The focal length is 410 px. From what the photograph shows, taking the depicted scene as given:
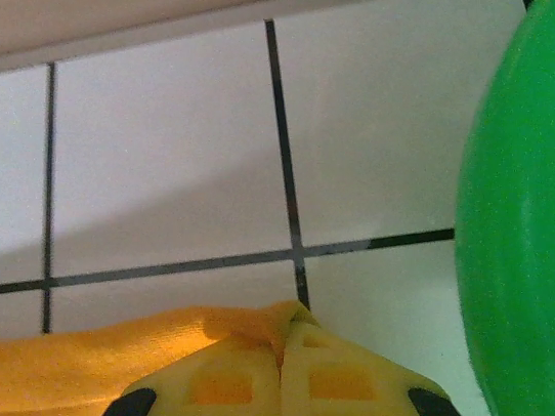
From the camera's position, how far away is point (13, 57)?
0.599 feet

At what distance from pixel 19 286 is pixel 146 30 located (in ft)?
0.39

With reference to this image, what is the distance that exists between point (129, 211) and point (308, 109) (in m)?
0.08

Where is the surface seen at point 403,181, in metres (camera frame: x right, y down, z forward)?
(0.046, -0.009, 0.146)

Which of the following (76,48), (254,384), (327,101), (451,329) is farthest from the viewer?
(76,48)

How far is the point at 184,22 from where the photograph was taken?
0.569 ft

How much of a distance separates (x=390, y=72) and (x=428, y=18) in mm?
27

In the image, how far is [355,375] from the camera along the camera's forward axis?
0.07 m

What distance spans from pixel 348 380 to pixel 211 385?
0.083 ft

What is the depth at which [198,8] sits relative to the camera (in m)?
0.17

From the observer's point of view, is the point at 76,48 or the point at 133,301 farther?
the point at 76,48

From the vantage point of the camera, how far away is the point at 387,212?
0.476ft

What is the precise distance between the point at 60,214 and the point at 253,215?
80 mm

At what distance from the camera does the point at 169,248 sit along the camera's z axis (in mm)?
154

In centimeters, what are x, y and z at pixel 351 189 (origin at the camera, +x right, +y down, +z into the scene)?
(2.7, -0.7, 14.9)

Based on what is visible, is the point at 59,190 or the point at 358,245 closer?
the point at 358,245

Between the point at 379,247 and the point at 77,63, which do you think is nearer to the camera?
the point at 379,247

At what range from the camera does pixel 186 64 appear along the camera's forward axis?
0.17 meters

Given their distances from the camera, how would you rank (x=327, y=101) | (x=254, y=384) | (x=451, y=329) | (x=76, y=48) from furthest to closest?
(x=76, y=48) > (x=327, y=101) > (x=451, y=329) > (x=254, y=384)

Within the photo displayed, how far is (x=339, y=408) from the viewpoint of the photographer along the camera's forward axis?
6.6cm

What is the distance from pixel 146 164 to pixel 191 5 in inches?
2.84

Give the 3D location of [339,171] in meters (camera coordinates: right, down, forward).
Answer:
(0.023, -0.014, 0.151)

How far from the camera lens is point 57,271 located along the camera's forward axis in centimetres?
15.9
